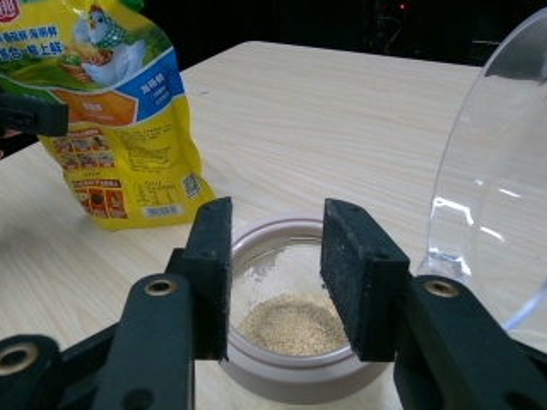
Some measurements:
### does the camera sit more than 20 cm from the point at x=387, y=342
no

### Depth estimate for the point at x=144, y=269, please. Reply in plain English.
The range from the camera to the point at x=144, y=269 is 28.2 cm.

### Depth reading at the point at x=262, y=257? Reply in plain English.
The scene depth at the point at x=262, y=257 is 18.0 cm.

